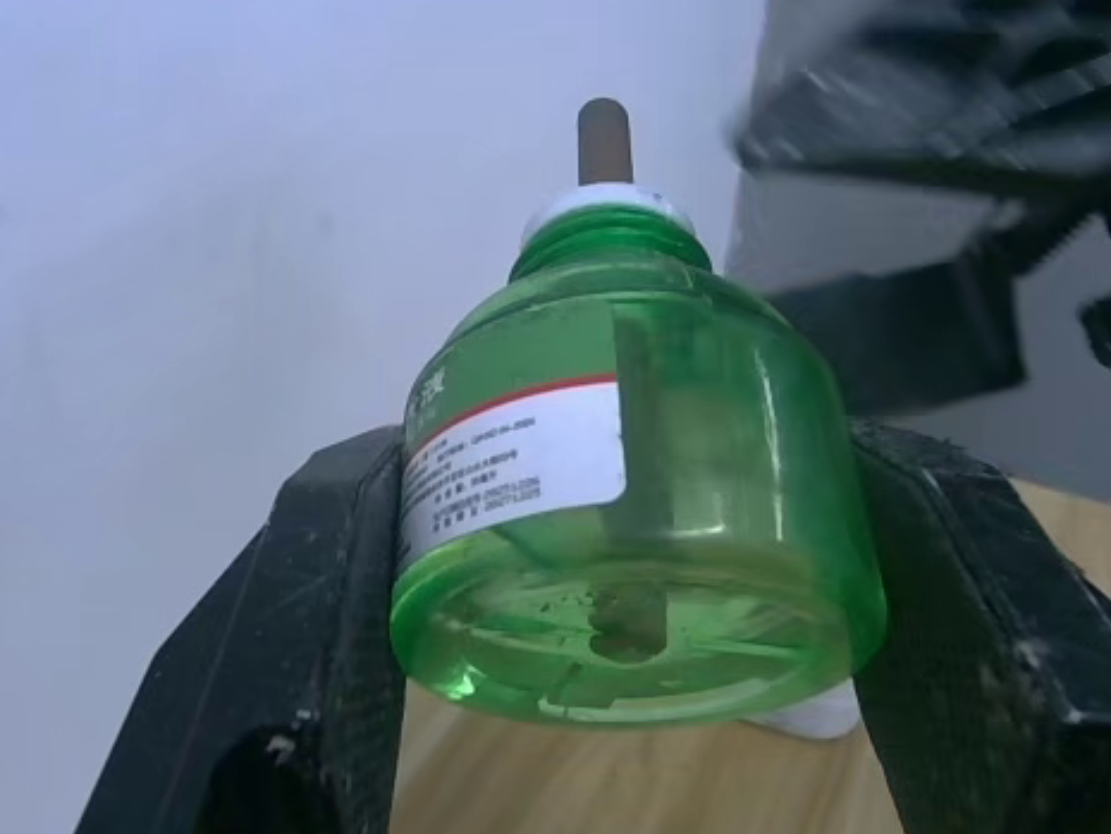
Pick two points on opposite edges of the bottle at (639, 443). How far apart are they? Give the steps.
Actual size ≈ 5.5 cm
Edges: (639, 187), (639, 725)
Apparent size = 725 - 187 = 538 px
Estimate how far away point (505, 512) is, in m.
0.07
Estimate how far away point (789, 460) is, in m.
0.07
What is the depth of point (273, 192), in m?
0.27
